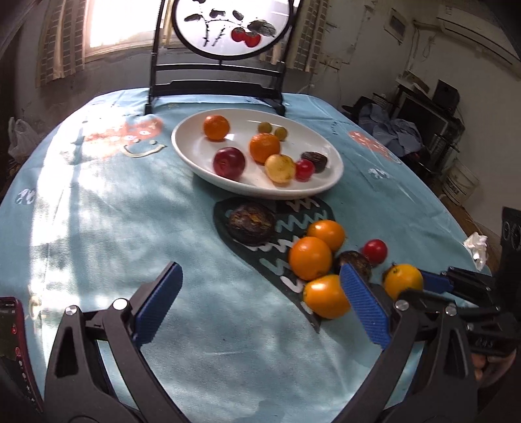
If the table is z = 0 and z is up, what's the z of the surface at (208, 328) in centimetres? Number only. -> 0.0
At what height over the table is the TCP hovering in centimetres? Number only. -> 4.3
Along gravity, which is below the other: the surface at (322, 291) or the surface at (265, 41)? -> surface at (322, 291)
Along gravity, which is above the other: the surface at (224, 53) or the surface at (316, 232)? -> surface at (224, 53)
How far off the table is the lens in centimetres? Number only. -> 15.7
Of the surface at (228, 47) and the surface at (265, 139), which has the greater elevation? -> surface at (228, 47)
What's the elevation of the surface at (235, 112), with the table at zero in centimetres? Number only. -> 2.6
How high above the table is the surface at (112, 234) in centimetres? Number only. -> 0.0
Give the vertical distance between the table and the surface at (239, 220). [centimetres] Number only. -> 1.7
